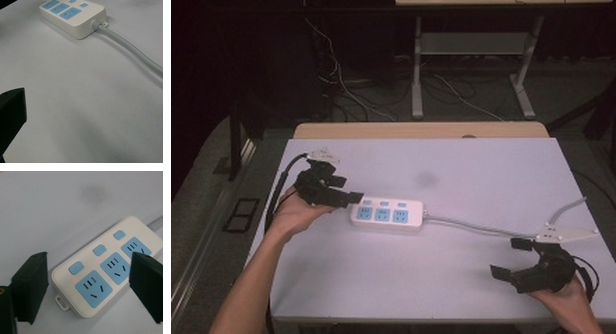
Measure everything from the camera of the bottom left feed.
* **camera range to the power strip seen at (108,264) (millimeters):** 193
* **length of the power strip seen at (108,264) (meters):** 0.175
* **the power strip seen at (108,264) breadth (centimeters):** 7.0
